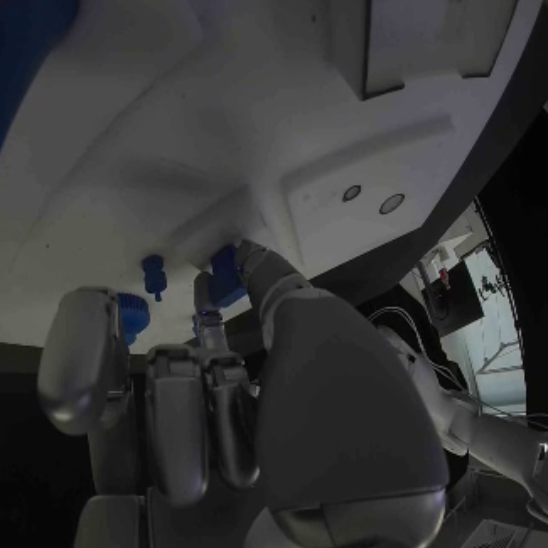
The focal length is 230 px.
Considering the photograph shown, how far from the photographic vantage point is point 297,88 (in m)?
0.08

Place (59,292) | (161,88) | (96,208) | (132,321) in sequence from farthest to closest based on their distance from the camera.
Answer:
(132,321)
(59,292)
(96,208)
(161,88)

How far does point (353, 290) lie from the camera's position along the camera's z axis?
43.6 centimetres

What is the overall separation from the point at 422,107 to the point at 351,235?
110mm

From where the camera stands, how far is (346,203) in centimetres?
14.7

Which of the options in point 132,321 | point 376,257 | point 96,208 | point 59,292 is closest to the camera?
point 96,208

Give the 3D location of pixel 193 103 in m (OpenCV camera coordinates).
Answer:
(-0.027, -0.049, 0.070)

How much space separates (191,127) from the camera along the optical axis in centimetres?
7.7

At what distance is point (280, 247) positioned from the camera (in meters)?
0.18

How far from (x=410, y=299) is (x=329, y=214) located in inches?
57.42

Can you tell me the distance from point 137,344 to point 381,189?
0.27 meters

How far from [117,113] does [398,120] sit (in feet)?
0.41

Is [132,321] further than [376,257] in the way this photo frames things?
No

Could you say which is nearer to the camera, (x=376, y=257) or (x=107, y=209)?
(x=107, y=209)

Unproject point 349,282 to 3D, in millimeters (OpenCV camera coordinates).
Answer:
(125, 9, 366)

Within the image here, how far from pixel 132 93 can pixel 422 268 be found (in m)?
1.81

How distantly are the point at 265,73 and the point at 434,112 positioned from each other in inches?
3.91

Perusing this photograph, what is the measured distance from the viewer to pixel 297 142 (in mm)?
103

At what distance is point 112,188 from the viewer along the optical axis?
0.08 meters

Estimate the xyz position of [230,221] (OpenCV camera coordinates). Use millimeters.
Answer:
(-23, -23, 122)

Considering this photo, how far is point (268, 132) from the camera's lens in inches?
3.67

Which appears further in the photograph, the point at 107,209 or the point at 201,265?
the point at 201,265

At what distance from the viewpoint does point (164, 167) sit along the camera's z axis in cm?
8.5
